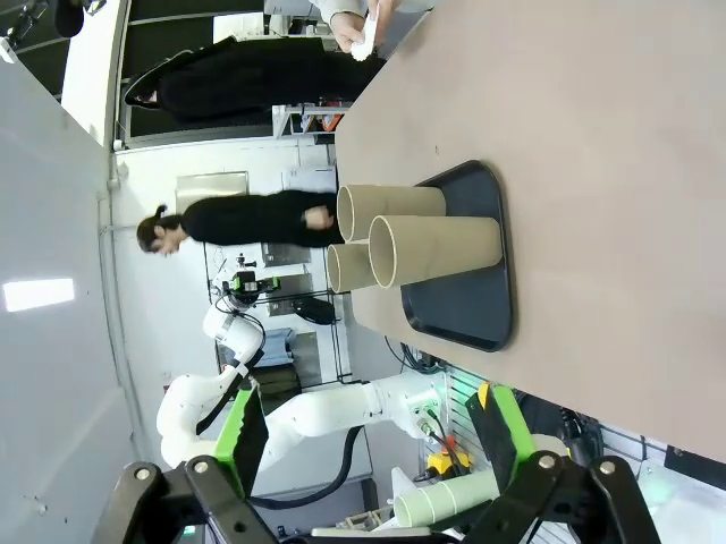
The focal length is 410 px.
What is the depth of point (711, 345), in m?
0.245
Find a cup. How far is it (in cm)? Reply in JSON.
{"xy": [361, 203], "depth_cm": 57.2}
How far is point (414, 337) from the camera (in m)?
0.817
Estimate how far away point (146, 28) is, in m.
3.835
